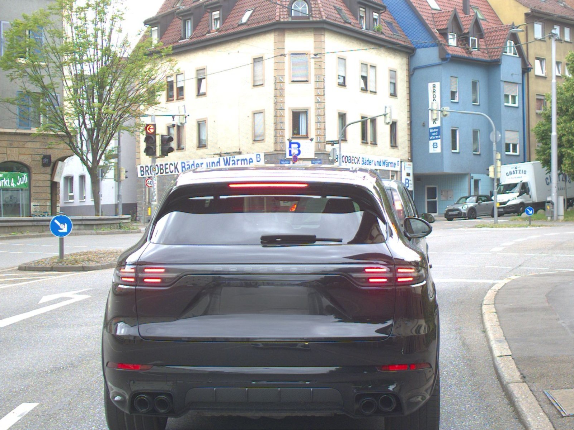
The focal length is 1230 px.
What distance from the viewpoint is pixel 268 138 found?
71.6m

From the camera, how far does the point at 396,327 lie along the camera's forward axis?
6.60 m

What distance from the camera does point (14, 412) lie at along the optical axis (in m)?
8.34

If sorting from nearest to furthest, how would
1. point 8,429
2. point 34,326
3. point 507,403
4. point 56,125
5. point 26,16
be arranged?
1. point 8,429
2. point 507,403
3. point 34,326
4. point 56,125
5. point 26,16

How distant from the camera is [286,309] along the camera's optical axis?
21.5 feet

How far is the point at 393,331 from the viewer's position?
6.55 meters

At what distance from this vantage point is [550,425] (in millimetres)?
7716

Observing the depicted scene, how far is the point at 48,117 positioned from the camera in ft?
170

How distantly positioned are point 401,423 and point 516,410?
211 centimetres

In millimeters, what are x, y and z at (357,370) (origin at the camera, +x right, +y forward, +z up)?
(378, 6577, -827)

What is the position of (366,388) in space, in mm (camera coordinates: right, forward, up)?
(424, 6532, -915)

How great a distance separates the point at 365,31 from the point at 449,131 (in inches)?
397

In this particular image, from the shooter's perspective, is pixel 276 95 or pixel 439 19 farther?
pixel 439 19

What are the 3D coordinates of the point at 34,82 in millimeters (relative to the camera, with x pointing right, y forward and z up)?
(-11930, 58043, 6215)

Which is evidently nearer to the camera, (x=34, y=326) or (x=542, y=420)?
(x=542, y=420)

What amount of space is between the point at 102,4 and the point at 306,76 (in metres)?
21.1

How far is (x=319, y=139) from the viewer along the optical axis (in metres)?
70.0

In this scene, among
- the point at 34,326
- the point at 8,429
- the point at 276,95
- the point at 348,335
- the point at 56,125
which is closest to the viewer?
the point at 348,335

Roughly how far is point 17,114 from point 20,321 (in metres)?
45.2

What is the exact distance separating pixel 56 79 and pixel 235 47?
58.4 ft

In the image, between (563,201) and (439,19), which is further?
(439,19)

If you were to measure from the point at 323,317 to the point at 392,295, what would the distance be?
41cm

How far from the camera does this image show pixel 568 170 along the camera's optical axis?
3120 inches
